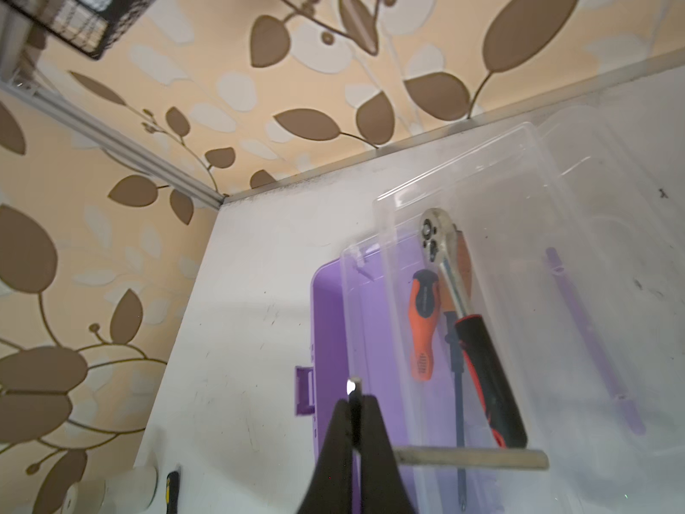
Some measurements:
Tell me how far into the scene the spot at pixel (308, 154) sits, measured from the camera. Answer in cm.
57.6

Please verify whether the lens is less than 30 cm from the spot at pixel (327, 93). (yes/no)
No

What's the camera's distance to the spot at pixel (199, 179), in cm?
76.8

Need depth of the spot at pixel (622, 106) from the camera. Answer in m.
0.290

